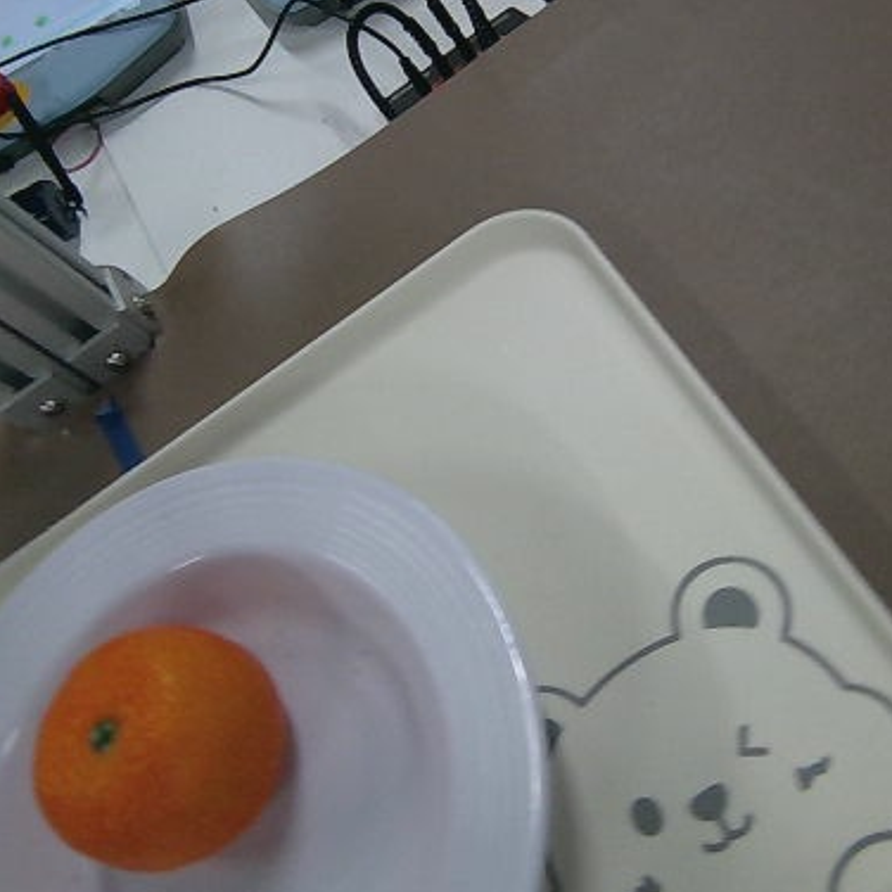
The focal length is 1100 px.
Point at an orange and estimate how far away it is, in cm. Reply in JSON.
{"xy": [160, 760], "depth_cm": 30.5}
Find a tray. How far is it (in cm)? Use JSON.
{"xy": [760, 743], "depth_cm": 31.0}
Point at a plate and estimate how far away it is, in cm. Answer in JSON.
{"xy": [413, 803], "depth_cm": 33.4}
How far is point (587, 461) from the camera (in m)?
0.367
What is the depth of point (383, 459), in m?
0.393
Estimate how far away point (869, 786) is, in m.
0.296
